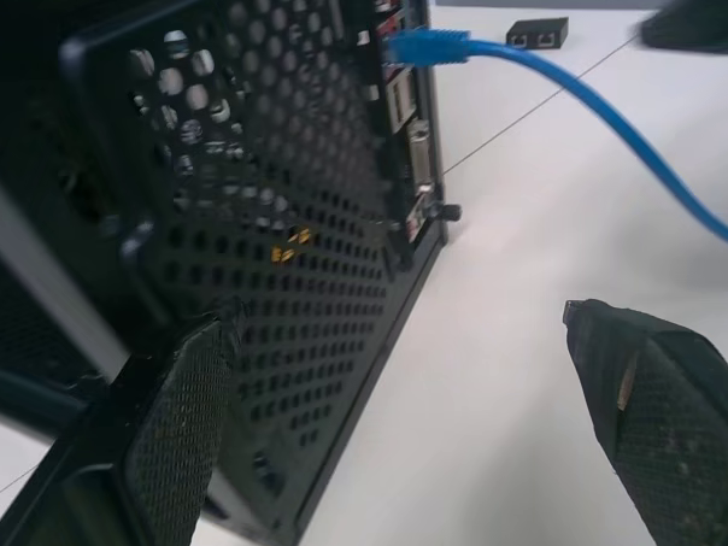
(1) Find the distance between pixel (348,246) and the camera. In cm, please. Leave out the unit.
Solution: 17.5
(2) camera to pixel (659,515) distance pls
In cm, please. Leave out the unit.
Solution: 6.9
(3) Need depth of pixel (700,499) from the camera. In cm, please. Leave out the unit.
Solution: 6.2
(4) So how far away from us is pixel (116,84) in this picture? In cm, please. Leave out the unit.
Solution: 8.4
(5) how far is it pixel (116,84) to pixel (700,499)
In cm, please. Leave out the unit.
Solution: 11.1
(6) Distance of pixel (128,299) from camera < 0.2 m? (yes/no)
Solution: yes
